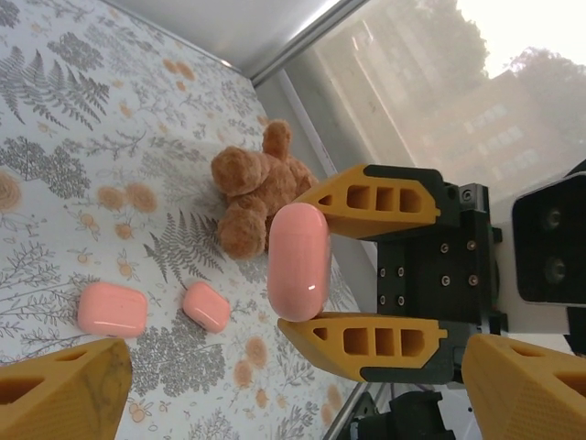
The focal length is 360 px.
Question: Seen from the wrist camera, if a straight sideways move brings the gripper against the brown teddy bear, which side of the brown teddy bear, left or right, stays untouched?
Answer: Left

Question: If the gripper must move toward the brown teddy bear, should it shift right or left in this view?
Answer: Left

